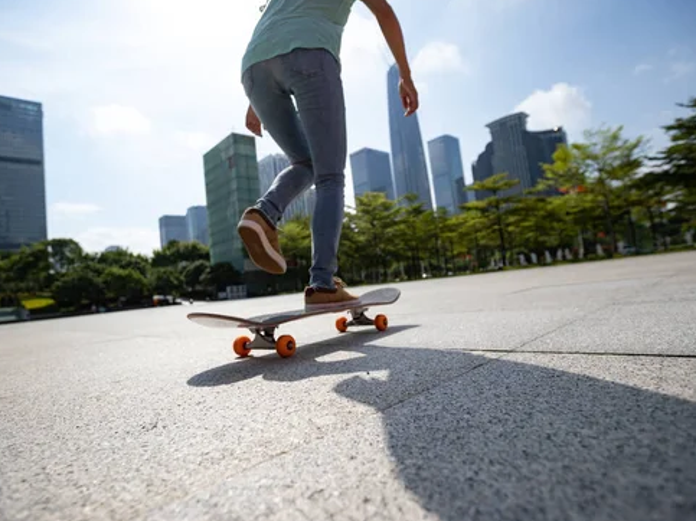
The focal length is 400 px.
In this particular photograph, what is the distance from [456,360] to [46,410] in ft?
3.76

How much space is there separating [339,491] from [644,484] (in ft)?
1.12

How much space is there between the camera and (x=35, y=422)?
96cm

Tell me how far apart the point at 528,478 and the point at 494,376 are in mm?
496

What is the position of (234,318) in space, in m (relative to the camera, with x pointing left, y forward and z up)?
(0.47, 1.63, -0.24)

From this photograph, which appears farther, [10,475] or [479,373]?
[479,373]

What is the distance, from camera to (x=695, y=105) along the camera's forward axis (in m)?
19.1

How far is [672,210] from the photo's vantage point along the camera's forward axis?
22505 millimetres

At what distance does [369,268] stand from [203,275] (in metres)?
20.1

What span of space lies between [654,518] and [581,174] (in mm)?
26953

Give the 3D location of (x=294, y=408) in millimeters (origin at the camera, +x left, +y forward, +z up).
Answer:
(117, 870, -322)

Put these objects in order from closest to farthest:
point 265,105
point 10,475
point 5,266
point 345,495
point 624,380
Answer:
1. point 345,495
2. point 10,475
3. point 624,380
4. point 265,105
5. point 5,266

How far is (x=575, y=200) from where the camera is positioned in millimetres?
24027

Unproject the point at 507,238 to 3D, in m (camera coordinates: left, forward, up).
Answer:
(-12.45, 31.16, 1.76)

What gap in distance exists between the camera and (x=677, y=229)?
41.3 meters

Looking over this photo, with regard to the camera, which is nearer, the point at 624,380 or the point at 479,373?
the point at 624,380

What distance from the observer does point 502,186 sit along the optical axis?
26.1 metres

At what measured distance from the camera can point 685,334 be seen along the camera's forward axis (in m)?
1.18

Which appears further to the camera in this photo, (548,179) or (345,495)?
(548,179)

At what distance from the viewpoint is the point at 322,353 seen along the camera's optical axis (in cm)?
164

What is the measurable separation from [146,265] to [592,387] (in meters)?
59.1

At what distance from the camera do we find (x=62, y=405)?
1.12 metres

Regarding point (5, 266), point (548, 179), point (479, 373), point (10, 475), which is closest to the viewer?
point (10, 475)
